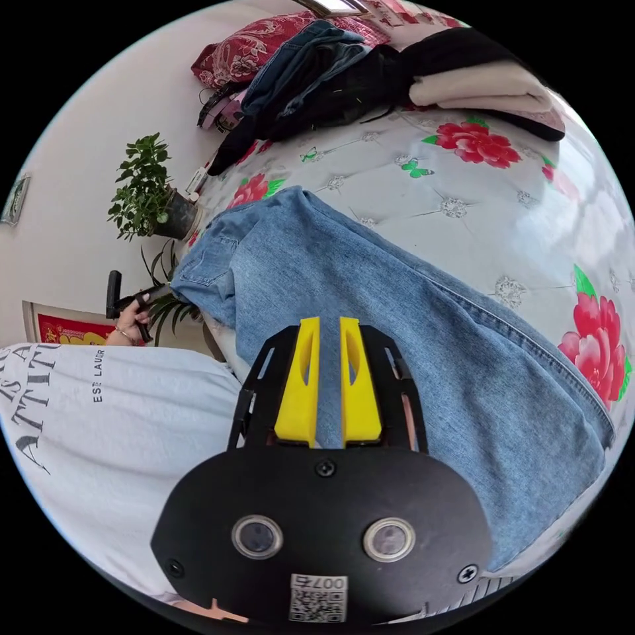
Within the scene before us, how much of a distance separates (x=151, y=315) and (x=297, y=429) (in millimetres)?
1289

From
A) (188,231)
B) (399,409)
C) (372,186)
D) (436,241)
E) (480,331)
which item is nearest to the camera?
(399,409)

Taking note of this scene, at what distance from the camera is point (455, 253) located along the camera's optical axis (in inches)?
6.63

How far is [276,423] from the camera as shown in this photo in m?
0.06

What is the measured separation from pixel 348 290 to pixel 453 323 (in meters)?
0.12

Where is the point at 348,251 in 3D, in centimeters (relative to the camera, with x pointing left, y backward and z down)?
(-3.6, -21.7, -9.0)

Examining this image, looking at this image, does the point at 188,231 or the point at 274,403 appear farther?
the point at 188,231

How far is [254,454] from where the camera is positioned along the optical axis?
1.87 inches

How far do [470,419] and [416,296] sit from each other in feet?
0.47

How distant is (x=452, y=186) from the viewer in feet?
0.56

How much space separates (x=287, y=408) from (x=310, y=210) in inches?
10.51

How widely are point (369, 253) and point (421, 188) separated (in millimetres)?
131

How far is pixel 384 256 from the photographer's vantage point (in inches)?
7.69

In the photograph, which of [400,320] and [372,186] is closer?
[400,320]

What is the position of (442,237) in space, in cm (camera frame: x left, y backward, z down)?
(-14.5, -17.7, -10.1)

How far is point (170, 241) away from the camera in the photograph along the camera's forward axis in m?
0.82

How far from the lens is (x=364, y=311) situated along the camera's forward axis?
19.8 cm

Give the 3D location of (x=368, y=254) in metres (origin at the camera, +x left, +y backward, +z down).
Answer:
(-0.057, -0.205, -0.081)

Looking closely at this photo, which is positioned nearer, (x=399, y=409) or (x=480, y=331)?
(x=399, y=409)

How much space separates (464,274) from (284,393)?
21.0 cm

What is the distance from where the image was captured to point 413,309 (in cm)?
17.9

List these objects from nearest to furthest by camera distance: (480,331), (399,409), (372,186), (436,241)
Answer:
(399,409), (480,331), (436,241), (372,186)

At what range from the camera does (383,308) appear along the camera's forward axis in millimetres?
190
